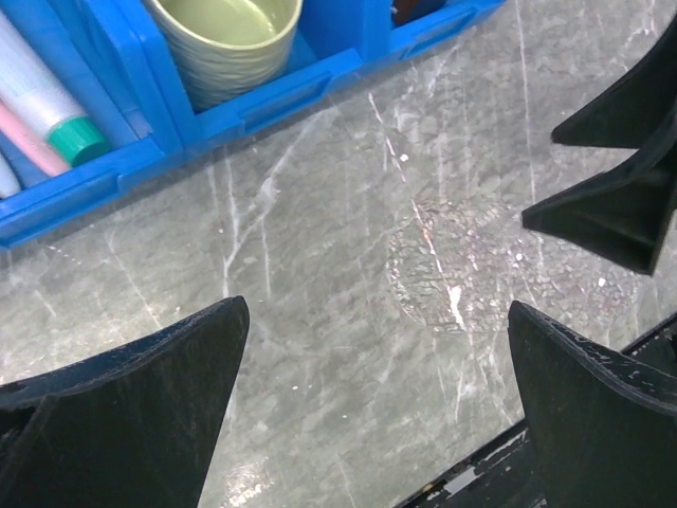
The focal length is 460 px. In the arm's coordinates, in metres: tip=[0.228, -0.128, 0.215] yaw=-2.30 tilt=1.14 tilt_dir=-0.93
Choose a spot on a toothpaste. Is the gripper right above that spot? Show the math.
Toothpaste: at (11, 69)
Where the gripper would land: (271, 333)
Gap right in the picture ≈ -0.166 m
Gap up in the picture ≈ 0.145 m
Picture right, in the arm's axes = (cos(yaw), sin(yaw)) = (cos(-2.30), sin(-2.30)) = (-0.666, -0.746)
Picture up, in the arm's axes = (-sin(yaw), cos(yaw)) = (0.746, -0.666)
Move = gap right × picture right + gap up × picture up = -0.166 × (-0.666, -0.746) + 0.145 × (0.746, -0.666) = (0.219, 0.027) m
Target = tip + move = (0.228, -0.128) + (0.219, 0.027) = (0.447, -0.101) m
Length of the move = √(0.219² + 0.027²) = 0.221 m
Lined up (within 0.02 m)? 0.221 ≥ 0.02, so no
